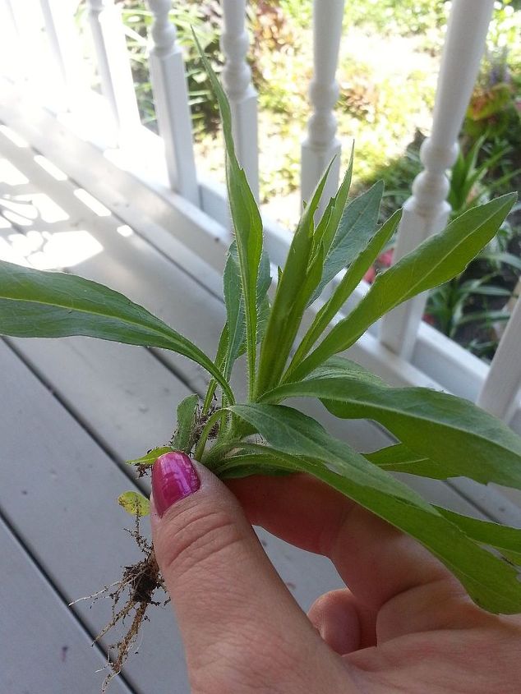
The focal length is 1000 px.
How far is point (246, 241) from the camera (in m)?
0.26
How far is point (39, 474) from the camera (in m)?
0.40
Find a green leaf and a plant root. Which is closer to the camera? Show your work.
Green leaf: at (242, 220), depth: about 25.4 cm
Plant root: at (133, 606), depth: about 32.3 cm
Compare the depths: 25.4 < 32.3
Answer: green leaf
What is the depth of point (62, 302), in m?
0.25
